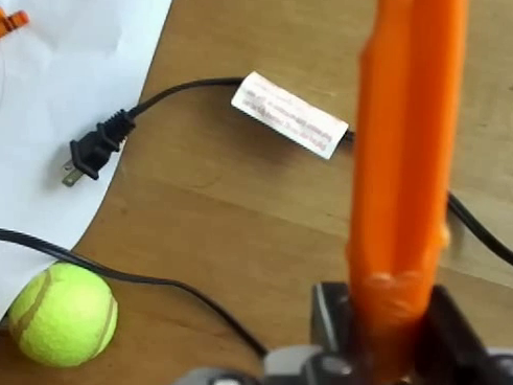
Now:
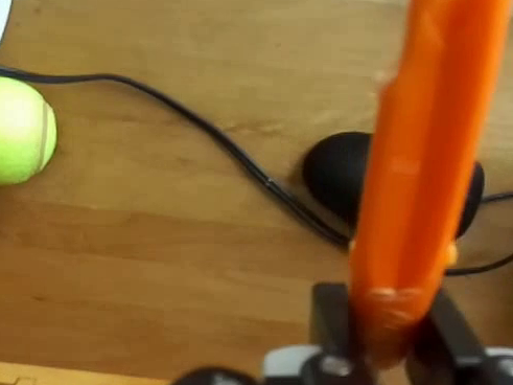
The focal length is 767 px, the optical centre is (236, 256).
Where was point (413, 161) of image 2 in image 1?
moved
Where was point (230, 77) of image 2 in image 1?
[288, 305]
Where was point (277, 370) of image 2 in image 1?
on the gripper
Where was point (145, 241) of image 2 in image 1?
out of view
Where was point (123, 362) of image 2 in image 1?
out of view
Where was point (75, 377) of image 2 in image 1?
out of view
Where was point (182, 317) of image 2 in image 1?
out of view
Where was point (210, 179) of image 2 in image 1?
out of view
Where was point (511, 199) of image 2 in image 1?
out of view
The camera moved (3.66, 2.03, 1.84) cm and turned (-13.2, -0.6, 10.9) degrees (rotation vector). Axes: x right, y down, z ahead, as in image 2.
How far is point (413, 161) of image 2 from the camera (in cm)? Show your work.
Match in image 1: it moved, so can't triangulate
Estimated depth: about 13.1 cm
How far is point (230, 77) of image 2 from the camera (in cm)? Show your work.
Match in image 1: (288, 305)
Lens distortion: small
Corrected for the turn = (288, 305) rotated by (13.2, 0.6, -10.9) degrees = (288, 116)
Shift in x = 288 - 230 = 58 px
Pixels from centre = 288 - 236 = 52 px
Depth = (focal length * move right - pixels from centre * move ahead) / shift = (767 * 3.66 - 52 * 1.84) / 58 = (2807.22 - 95.68) / 58 = 2711.54 / 58 = 46.8 cm
